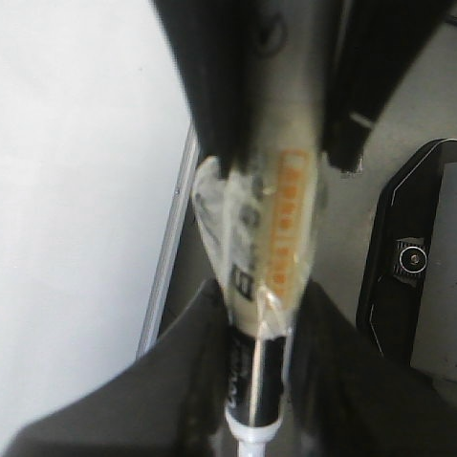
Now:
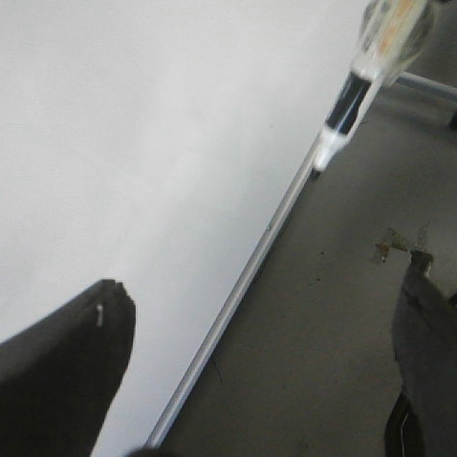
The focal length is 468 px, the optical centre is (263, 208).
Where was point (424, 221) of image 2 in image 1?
hidden
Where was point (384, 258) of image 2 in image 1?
hidden
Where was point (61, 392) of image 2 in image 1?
on the gripper
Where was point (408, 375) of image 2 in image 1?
on the gripper
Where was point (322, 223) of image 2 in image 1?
hidden
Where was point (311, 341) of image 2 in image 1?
hidden
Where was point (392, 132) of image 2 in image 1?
hidden
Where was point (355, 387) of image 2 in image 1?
hidden
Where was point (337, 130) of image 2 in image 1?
moved
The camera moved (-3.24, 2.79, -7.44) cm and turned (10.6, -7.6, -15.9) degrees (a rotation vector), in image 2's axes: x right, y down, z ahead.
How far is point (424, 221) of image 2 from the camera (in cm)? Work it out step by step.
Same point in image 1: hidden, so can't triangulate
Depth by eye ≈ 112.7 cm
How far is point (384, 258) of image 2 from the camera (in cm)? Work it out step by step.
Same point in image 1: hidden, so can't triangulate
Depth by eye ≈ 111.3 cm
